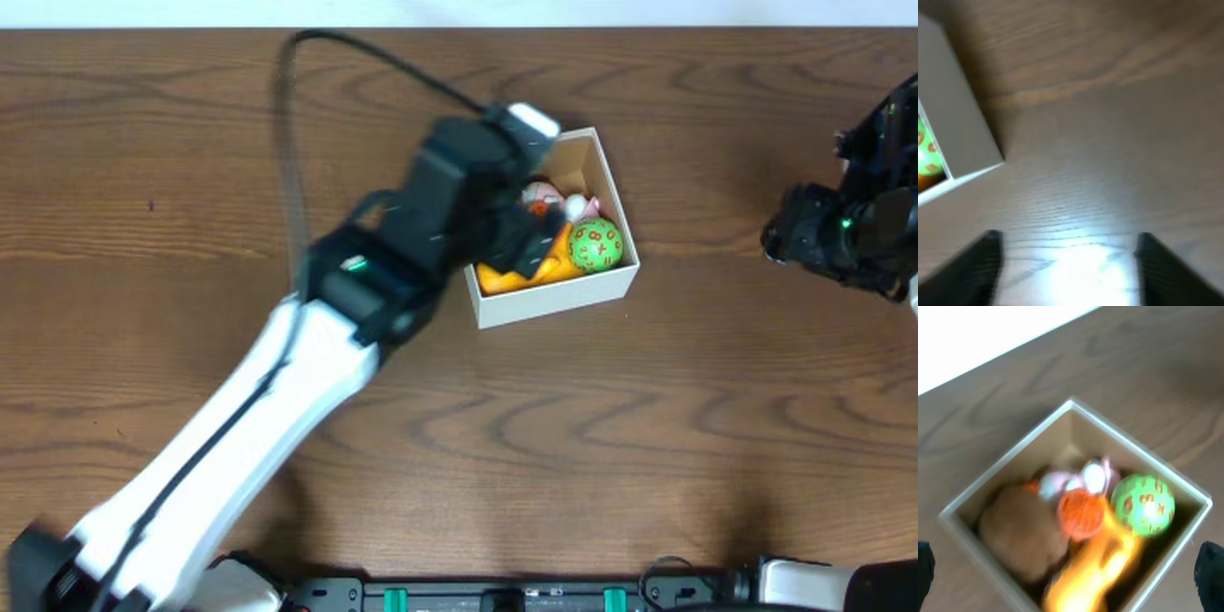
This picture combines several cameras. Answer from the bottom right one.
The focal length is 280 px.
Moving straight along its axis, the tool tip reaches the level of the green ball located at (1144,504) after 15.3 centimetres.
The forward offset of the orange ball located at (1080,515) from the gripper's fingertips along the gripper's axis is 16.4 centimetres.
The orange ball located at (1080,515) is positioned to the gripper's right.
